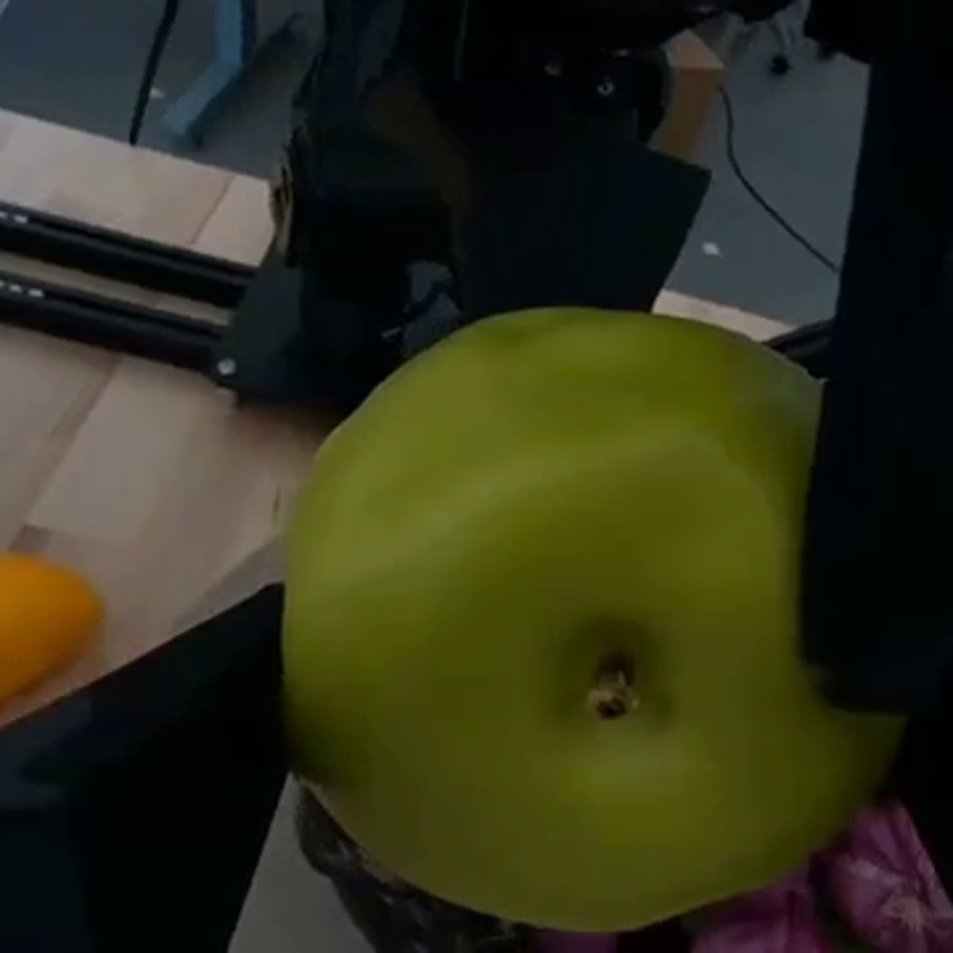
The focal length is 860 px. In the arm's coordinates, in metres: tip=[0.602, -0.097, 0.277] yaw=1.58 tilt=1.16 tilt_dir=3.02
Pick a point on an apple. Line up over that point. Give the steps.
Apple: at (578, 753)
Going straight down, the gripper lands at: (596, 634)
Offset right in the picture ≈ -0.007 m
Offset up in the picture ≈ -0.023 m
Picture right, in the arm's axes = (cos(yaw), sin(yaw)) = (cos(1.58), sin(1.58)) = (-0.009, 1.000)
Picture up, in the arm's axes = (-sin(yaw), cos(yaw)) = (-1.000, -0.009)
Move = offset right × picture right + offset up × picture up = -0.007 × (-0.009, 1.000) + (-0.023) × (-1.000, -0.009) = (0.023, -0.007) m
New position = tip + move = (0.602, -0.097) + (0.023, -0.007) = (0.625, -0.104) m
Length of the move = √(0.023² + (-0.007)²) = 0.024 m
Already lined up (within 0.02 m)? 0.024 ≥ 0.02, so no
